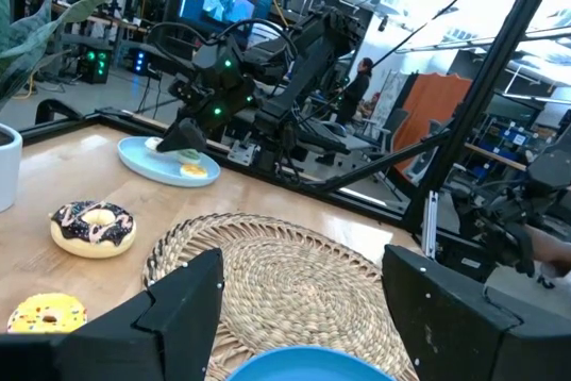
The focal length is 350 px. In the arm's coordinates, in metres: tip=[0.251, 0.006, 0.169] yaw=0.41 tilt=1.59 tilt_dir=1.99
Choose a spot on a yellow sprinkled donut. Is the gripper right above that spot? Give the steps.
Yellow sprinkled donut: at (51, 313)
Spot straight below the gripper: below the image
Gap right in the image ~ -0.126 m
Gap up in the image ~ 0.116 m
Image right, in the arm's axes = (cos(yaw), sin(yaw)) = (cos(0.41), sin(0.41)) = (0.917, 0.399)
Image up, in the arm's axes = (-sin(yaw), cos(yaw)) = (-0.399, 0.917)
Move = gap right * image right + gap up * image up = -0.126 * (0.917, 0.399) + 0.116 * (-0.399, 0.917) = (-0.162, 0.056) m
Target = tip + move = (0.251, 0.006) + (-0.162, 0.056) = (0.089, 0.062) m
Distance to move = sqrt((-0.162)**2 + 0.056**2) = 0.171 m
Lined up (within 0.02 m)? 0.171 >= 0.02, so no
